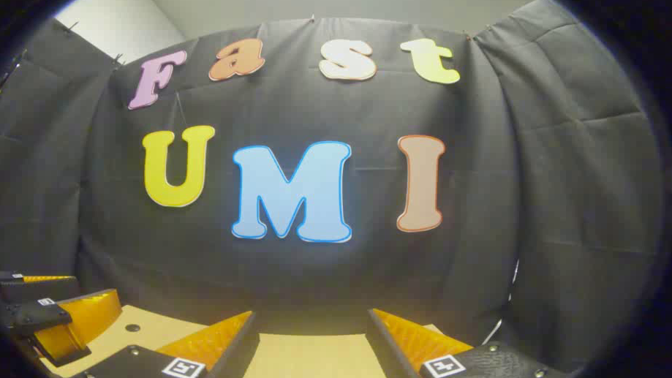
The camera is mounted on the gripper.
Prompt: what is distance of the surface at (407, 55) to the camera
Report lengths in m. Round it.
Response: 0.83 metres or so.

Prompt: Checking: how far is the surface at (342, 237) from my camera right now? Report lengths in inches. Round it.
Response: Around 25 inches.

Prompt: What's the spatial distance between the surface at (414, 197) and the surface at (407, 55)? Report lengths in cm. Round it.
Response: My estimate is 70 centimetres.

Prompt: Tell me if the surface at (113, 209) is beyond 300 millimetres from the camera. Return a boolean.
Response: true

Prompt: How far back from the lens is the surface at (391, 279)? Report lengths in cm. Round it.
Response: It's about 65 centimetres away.

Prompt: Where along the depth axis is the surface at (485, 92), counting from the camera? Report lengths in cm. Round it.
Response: I'd estimate 74 centimetres.

